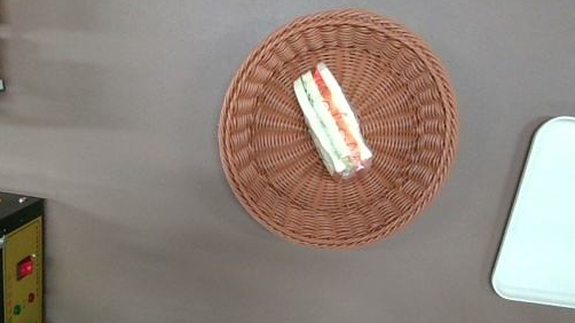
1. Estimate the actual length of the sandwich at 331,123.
around 14.2 centimeters
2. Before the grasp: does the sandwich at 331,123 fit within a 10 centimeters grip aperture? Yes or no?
yes
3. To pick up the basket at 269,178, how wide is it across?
around 29.3 centimeters
